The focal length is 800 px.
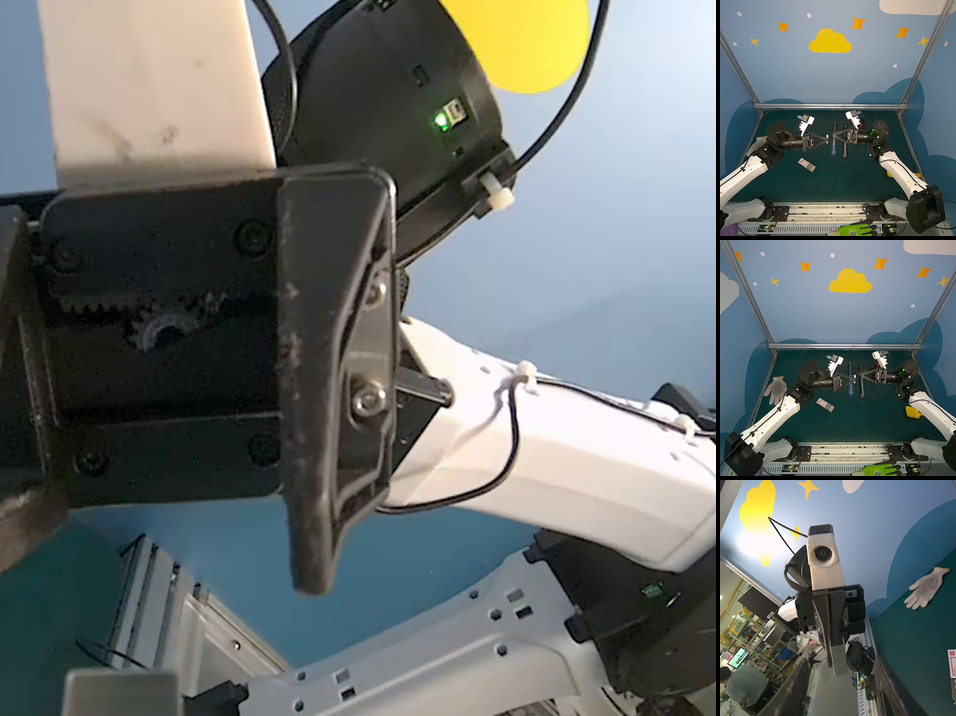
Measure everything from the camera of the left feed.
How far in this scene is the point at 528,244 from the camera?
0.649 metres

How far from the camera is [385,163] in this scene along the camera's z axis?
24.2cm

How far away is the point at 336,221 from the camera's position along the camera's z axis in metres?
0.149

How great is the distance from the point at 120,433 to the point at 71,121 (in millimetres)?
64

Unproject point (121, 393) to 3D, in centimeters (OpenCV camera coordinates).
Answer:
(-5.3, 0.8, 17.0)

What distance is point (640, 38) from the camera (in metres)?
0.600

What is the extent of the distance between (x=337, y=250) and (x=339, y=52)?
11.9cm

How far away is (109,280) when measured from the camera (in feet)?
0.523

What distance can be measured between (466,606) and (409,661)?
43mm

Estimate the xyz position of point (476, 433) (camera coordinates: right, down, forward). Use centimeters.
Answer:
(4.2, 2.7, 32.5)

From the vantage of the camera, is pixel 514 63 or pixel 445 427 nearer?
pixel 445 427

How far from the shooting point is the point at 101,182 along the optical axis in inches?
6.47

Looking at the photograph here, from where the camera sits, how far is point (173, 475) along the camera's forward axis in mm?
174

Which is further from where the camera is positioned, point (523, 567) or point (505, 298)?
point (505, 298)

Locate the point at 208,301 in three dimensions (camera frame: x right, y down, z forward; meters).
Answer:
(-0.032, -0.011, 0.167)

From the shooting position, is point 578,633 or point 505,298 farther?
point 505,298

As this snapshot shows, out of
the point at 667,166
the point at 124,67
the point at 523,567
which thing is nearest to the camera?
the point at 124,67

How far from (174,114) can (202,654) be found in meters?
0.613

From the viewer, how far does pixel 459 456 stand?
1.065 ft

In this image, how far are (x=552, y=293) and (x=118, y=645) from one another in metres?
0.429

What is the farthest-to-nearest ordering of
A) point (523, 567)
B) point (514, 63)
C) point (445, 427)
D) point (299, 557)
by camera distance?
point (514, 63), point (523, 567), point (445, 427), point (299, 557)

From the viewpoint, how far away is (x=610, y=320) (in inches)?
26.82

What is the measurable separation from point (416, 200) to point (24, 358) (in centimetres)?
13.5
